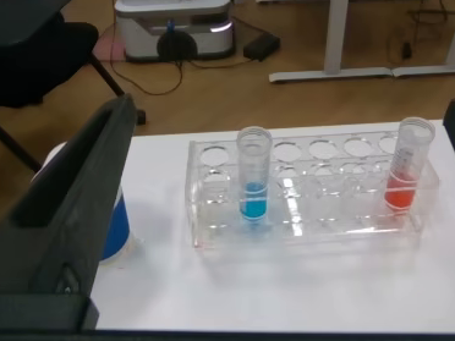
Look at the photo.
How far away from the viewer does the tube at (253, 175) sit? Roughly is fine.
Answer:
about 35 cm
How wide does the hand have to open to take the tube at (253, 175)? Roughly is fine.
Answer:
about 3 cm
